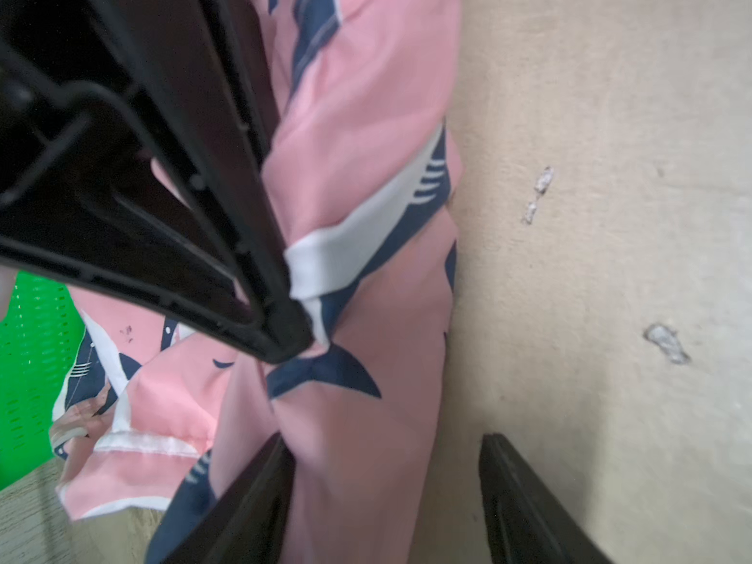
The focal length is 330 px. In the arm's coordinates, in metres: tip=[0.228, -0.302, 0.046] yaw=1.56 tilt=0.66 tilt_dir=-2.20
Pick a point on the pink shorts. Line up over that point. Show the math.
Pink shorts: at (362, 236)
Where the gripper would land: (394, 450)
Offset right in the picture ≈ 0.003 m
Offset up in the picture ≈ 0.059 m
Picture right, in the arm's axes = (cos(yaw), sin(yaw)) = (cos(1.56), sin(1.56)) = (0.011, 1.000)
Picture up, in the arm's axes = (-sin(yaw), cos(yaw)) = (-1.000, 0.011)
Move = offset right * picture right + offset up * picture up = 0.003 * (0.011, 1.000) + 0.059 * (-1.000, 0.011) = (-0.059, 0.004) m
New position = tip + move = (0.228, -0.302) + (-0.059, 0.004) = (0.169, -0.298) m
Distance to move = sqrt((-0.059)^2 + 0.004^2) = 0.059 m
Lined up before moving (within 0.02 m)? 0.059 >= 0.02, so no
